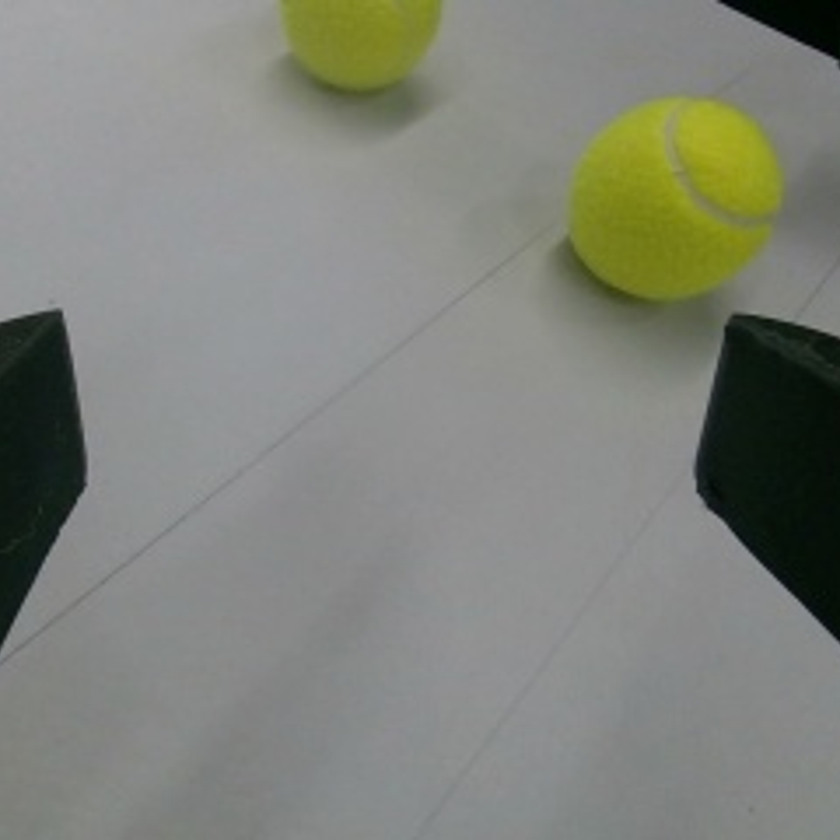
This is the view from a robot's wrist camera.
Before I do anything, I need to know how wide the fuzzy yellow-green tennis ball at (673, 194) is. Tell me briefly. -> 6.2 cm, roughly.
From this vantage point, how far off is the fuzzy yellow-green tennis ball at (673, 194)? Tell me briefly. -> About 23.2 cm.
